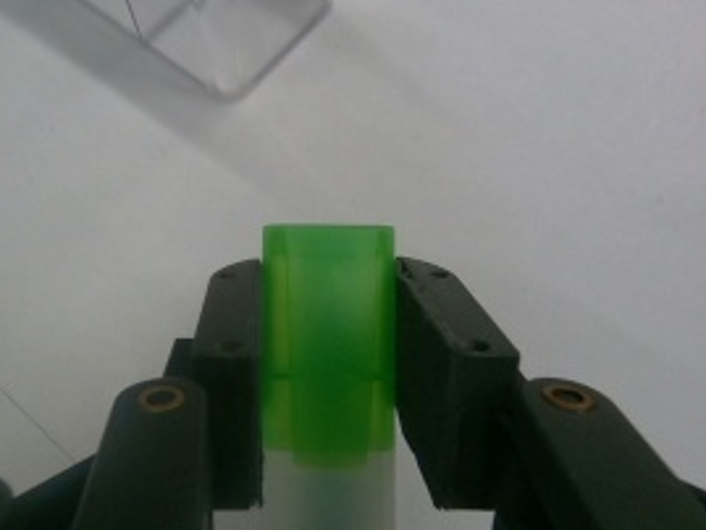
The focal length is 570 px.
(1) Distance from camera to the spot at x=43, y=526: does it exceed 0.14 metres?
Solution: no
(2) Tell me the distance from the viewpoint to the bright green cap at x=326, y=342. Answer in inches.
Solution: 3.7 inches
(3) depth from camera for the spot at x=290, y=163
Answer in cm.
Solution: 18.6 centimetres
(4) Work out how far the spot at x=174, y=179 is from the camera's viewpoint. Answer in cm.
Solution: 18.0 centimetres
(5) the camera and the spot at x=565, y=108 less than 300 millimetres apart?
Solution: yes
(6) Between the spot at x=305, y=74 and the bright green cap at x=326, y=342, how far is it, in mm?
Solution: 132 millimetres
